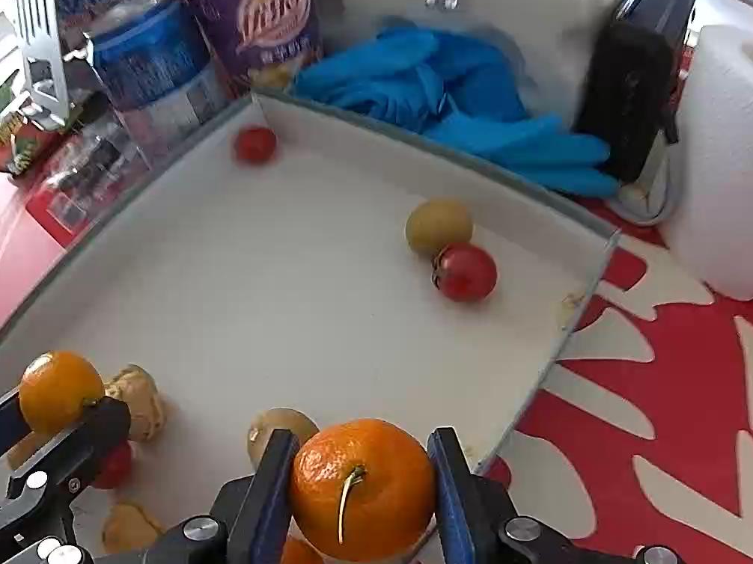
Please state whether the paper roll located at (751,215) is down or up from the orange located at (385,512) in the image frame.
up

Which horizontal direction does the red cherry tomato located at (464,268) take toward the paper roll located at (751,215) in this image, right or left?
right

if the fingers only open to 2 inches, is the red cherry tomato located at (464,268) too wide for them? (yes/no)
no

